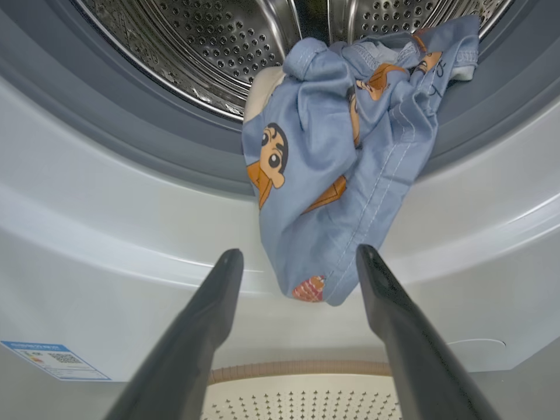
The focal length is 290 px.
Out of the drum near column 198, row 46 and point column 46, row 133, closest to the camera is point column 46, row 133.
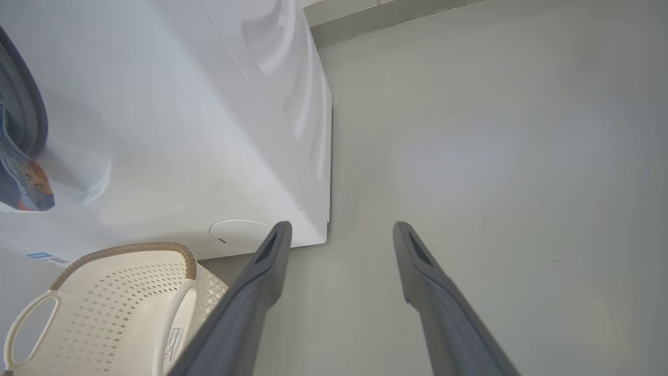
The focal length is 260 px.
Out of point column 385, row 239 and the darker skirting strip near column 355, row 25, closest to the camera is point column 385, row 239.
